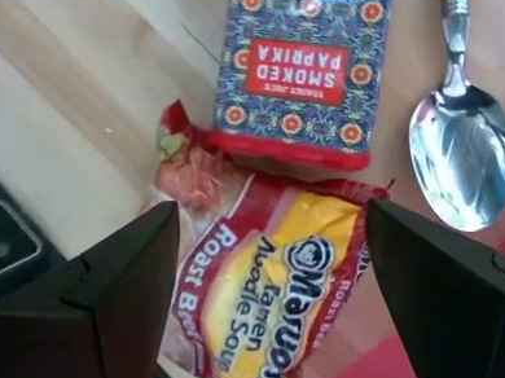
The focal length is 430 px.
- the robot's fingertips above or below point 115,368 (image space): Above.
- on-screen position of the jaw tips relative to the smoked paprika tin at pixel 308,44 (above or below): Below.
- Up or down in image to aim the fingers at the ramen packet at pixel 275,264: Down.
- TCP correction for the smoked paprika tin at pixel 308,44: Right by 15 mm and up by 38 mm.
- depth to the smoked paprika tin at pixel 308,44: 159 mm.
